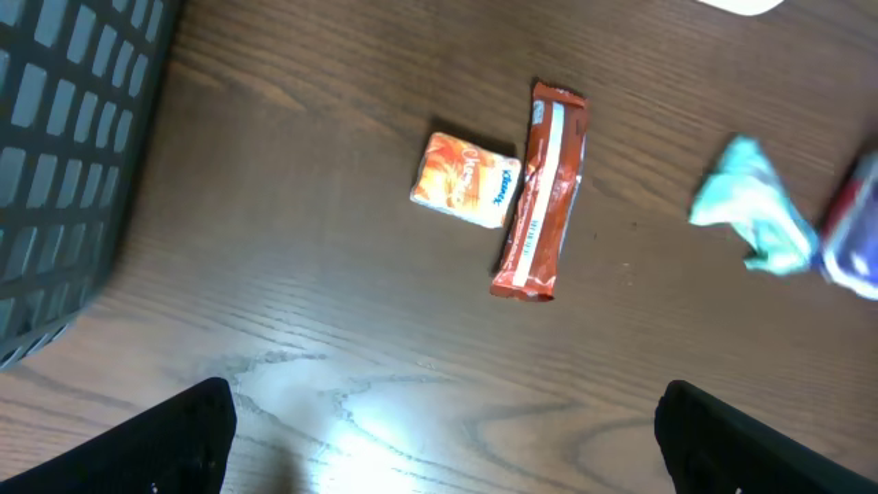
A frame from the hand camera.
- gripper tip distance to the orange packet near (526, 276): 26 centimetres
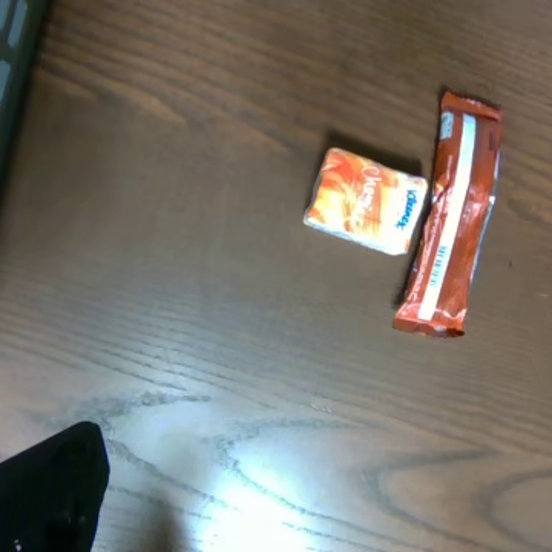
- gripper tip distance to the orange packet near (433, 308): 26 centimetres
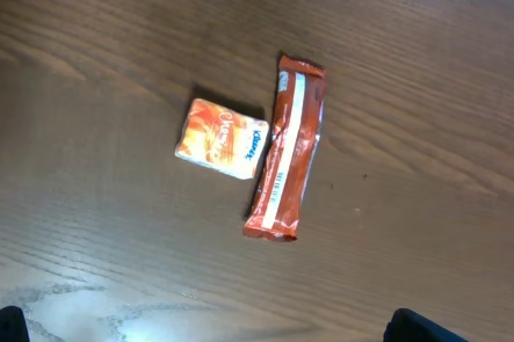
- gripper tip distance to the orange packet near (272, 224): 26 centimetres
